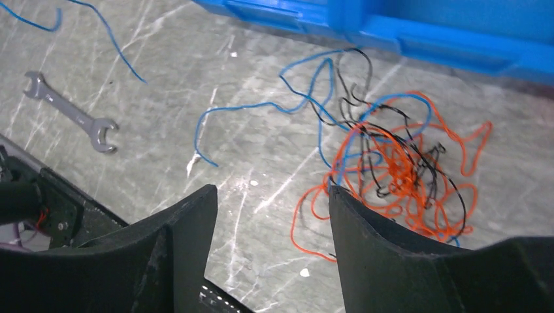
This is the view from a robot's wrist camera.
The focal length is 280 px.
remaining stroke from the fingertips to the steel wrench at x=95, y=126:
19.9 cm.
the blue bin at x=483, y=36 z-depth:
17.9 cm.
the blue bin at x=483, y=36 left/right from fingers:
Right by 13.4 cm.
